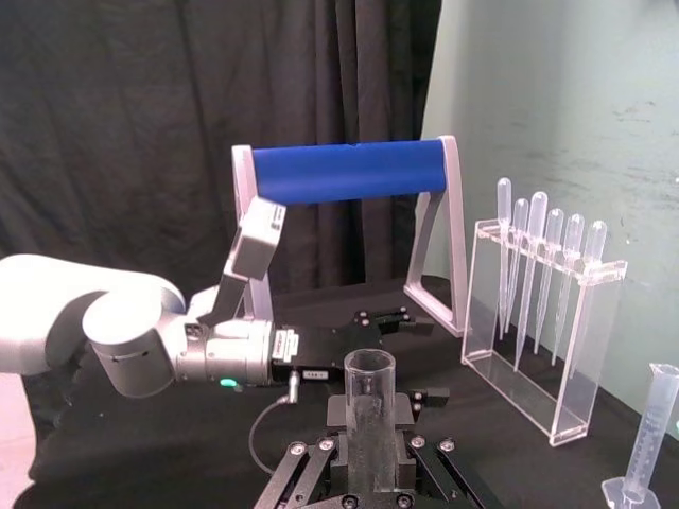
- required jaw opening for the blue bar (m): 0.070
